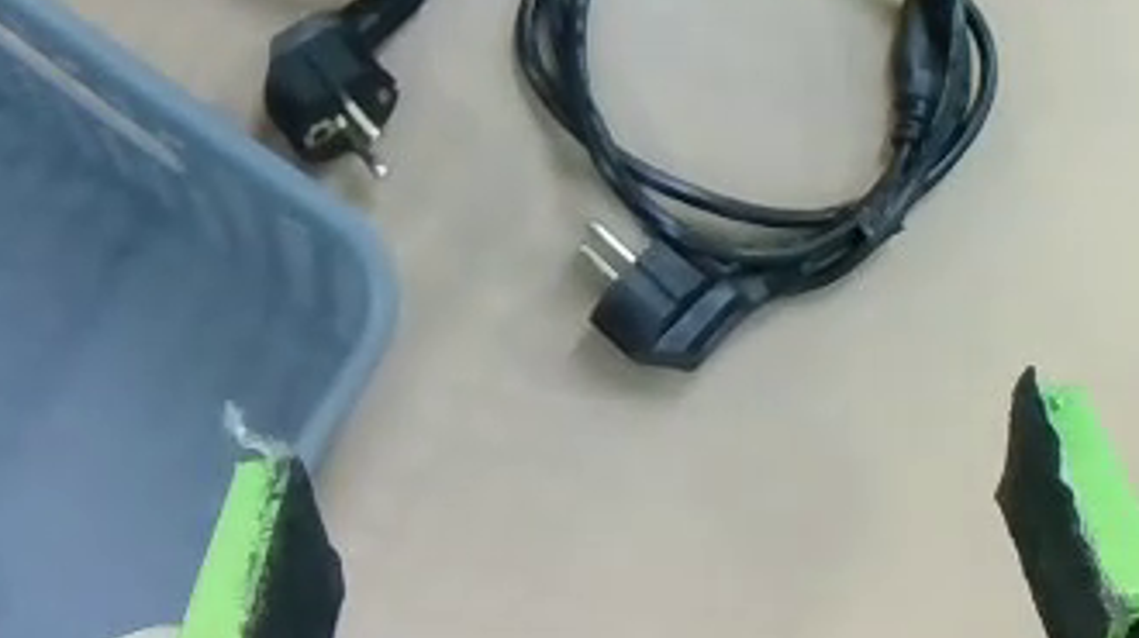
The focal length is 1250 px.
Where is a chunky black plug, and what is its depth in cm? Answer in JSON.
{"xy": [667, 312], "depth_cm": 36.7}
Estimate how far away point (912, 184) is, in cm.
40.8
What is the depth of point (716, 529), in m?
0.379
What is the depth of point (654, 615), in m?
0.367
